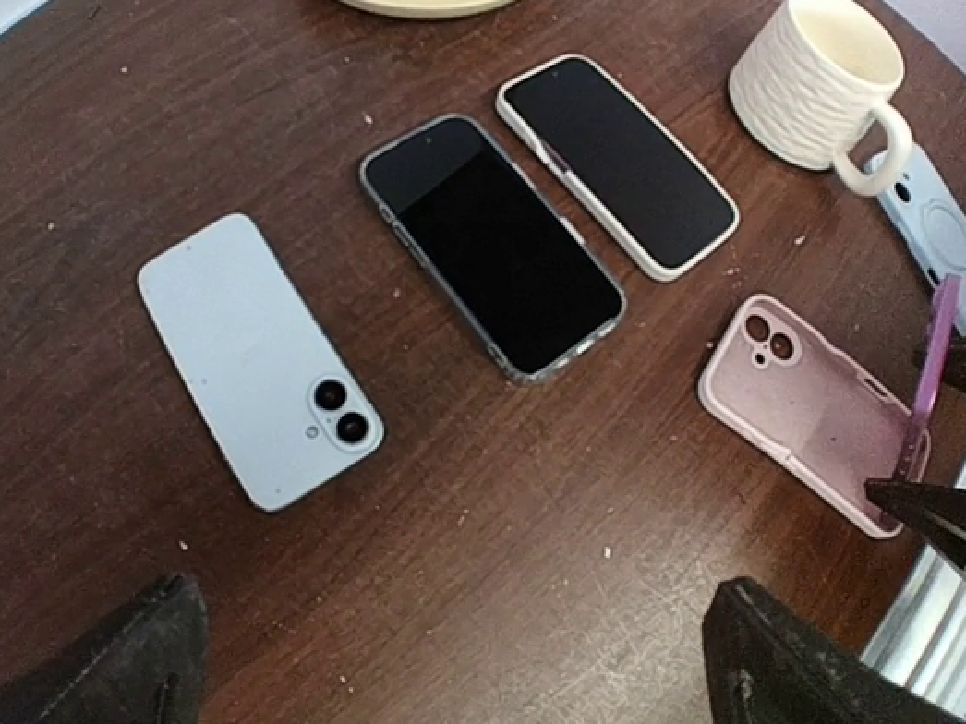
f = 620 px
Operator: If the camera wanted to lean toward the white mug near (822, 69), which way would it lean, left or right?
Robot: right
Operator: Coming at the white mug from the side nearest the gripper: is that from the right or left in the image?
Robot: left
